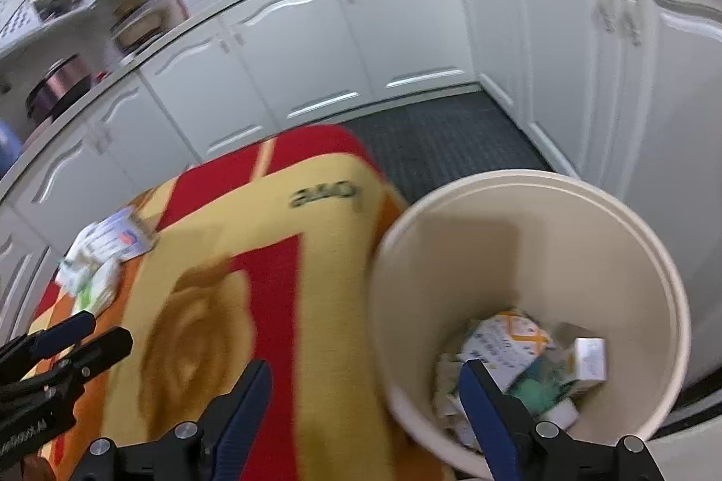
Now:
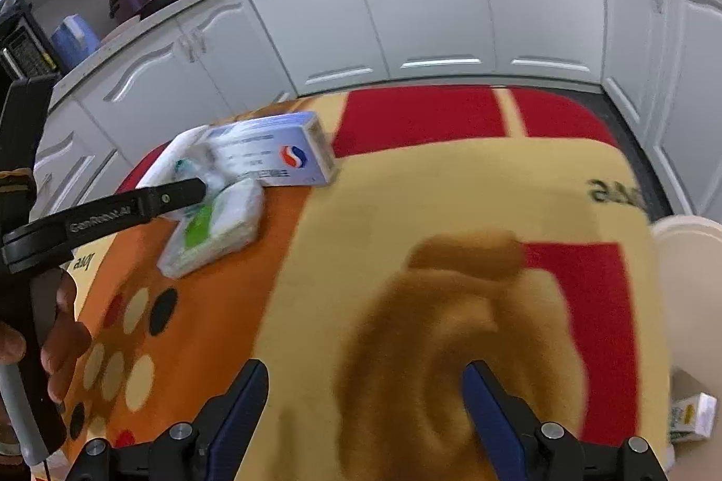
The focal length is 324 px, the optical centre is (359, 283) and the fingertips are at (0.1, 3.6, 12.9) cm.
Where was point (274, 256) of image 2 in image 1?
[120, 307]
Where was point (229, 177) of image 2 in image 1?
[99, 262]
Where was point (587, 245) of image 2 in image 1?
[277, 242]
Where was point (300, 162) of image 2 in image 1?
[134, 240]
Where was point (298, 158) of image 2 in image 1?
[132, 238]
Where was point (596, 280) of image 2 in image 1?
[277, 265]
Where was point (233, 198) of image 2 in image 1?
[100, 275]
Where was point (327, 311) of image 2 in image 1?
[138, 330]
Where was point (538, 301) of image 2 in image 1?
[232, 292]
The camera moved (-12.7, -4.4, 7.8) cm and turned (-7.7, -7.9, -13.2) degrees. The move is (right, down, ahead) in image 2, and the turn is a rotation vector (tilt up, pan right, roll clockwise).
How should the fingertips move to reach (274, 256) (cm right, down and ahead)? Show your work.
Same point in image 1: (120, 307)
Lens distortion: too large to triangulate
Depth ≈ 18.2 cm
Right of the camera = (x − centre x) × depth ÷ focal length = (274 − 359) × 18.2 ÷ 324 = -4.8 cm
Down from the camera = (y − centre y) × depth ÷ focal length = (256 − 283) × 18.2 ÷ 324 = -1.5 cm
From the fingertips = (right, down, depth) − fingertips = (-4.8, -1.5, 18.2) − (0.1, 3.6, 12.9) = (-4.9, -5.1, 5.3) cm
Between the fingers? no
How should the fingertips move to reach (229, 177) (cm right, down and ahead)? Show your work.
Same point in image 1: (99, 262)
Lens distortion: too large to triangulate
Depth ≈ 21.7 cm
Right of the camera ≈ -9.7 cm
Down from the camera ≈ -7.8 cm
From the fingertips = (right, down, depth) − fingertips = (-9.7, -7.8, 21.7) − (0.1, 3.6, 12.9) = (-9.8, -11.4, 8.8) cm
Between the fingers? no
